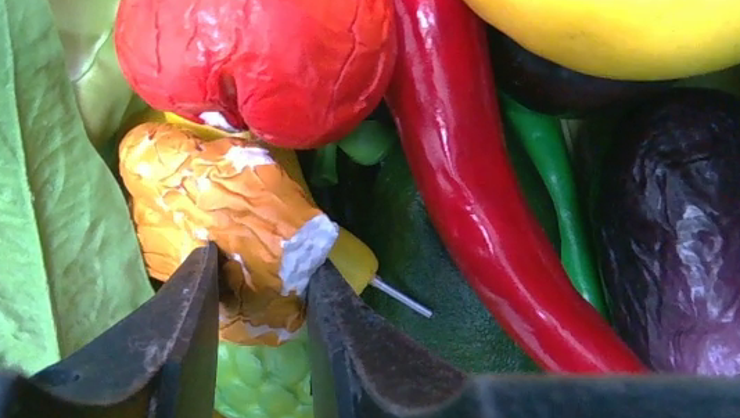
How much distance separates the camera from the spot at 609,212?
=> Somewhere near 16.6 cm.
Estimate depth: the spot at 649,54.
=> 10.7 cm or so.
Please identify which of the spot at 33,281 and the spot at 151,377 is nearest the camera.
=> The spot at 151,377 is closer.
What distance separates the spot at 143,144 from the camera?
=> It's about 14.1 cm away.
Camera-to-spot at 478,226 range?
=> Maybe 14.0 cm.
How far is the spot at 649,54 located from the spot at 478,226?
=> 4.9 cm
